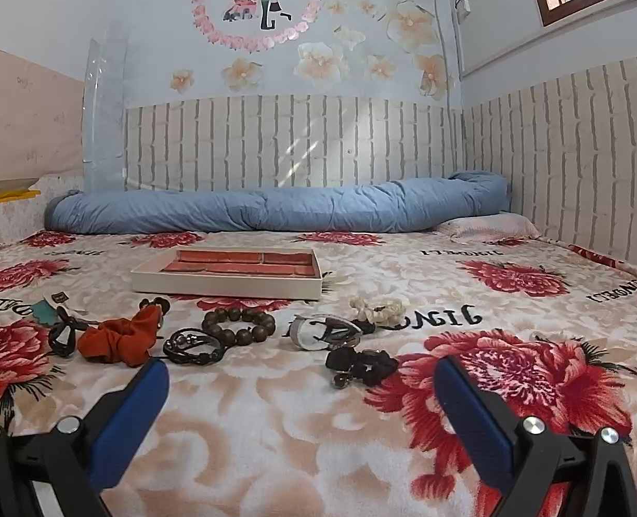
Q1. Is the spot at pixel (263, 333) less than 30 inches out from the lens? True or false?
A1. true

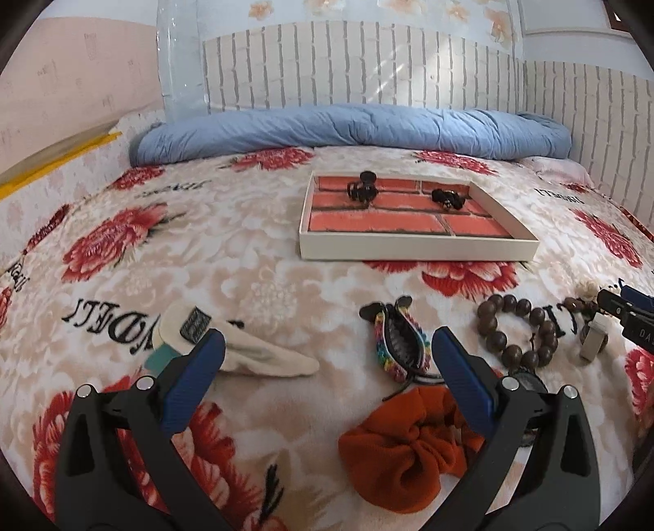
Q2. Is the spot at pixel (295, 229) less than 30 inches out from the lens? True or false?
A2. true

